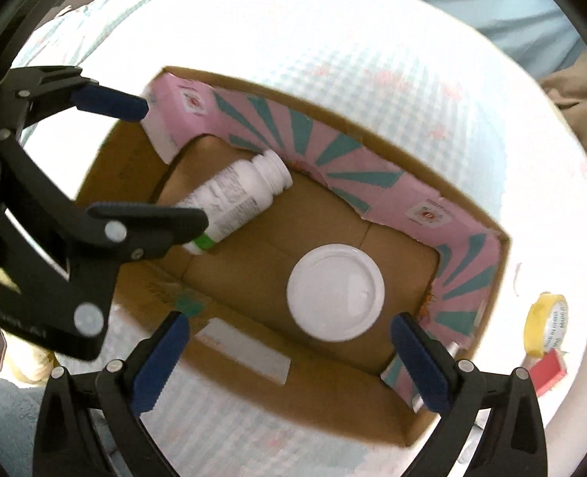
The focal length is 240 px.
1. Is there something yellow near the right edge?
Yes, there is a yellow and white round item near the right edge.
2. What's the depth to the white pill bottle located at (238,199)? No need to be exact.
Approximately 183 mm.
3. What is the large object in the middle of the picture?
An open cardboard box
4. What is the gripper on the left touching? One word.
Bottle
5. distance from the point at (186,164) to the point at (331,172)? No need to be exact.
Approximately 154 mm.
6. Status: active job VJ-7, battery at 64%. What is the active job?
The active job is VJ-7.
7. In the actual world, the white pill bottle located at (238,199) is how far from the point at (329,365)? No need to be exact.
Approximately 157 mm.
